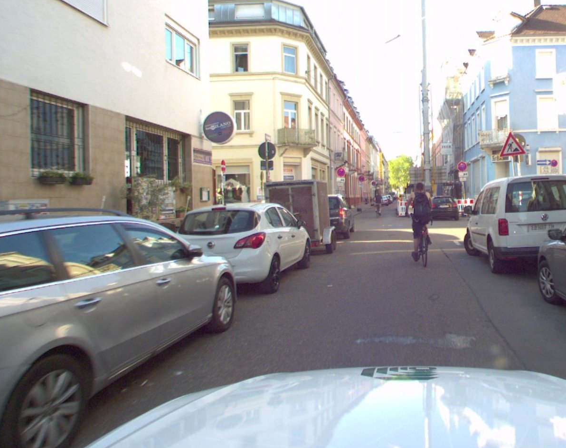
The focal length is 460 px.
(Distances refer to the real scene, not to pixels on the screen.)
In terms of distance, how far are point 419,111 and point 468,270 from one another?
3010 centimetres

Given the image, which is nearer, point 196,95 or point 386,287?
point 386,287

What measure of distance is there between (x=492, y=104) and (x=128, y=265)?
27989mm

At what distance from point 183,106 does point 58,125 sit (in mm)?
4318

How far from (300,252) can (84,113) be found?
502 cm

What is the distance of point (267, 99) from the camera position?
29.4 metres

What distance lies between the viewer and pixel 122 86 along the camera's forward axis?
1129 cm

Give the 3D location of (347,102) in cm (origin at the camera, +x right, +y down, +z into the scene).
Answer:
(739, -1328, 5007)

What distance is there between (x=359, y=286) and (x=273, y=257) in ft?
4.88

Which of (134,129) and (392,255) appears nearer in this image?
(392,255)

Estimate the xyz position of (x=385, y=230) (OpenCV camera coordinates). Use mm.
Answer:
(4374, 274, 18969)

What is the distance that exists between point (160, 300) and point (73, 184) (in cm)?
621

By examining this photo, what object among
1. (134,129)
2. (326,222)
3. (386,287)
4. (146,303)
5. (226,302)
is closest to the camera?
(146,303)

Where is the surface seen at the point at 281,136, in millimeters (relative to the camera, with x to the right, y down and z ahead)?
(140, -5345, 29061)

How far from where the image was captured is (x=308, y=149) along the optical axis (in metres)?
29.8

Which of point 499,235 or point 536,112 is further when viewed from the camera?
point 536,112

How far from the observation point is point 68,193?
31.7ft

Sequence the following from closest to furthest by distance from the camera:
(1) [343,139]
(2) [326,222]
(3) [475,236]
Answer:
(3) [475,236], (2) [326,222], (1) [343,139]

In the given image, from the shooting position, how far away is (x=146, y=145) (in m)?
12.6

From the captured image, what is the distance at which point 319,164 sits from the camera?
34.9 metres

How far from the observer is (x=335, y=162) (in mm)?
42548

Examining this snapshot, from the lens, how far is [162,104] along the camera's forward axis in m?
12.9

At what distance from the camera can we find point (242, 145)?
29.9 m
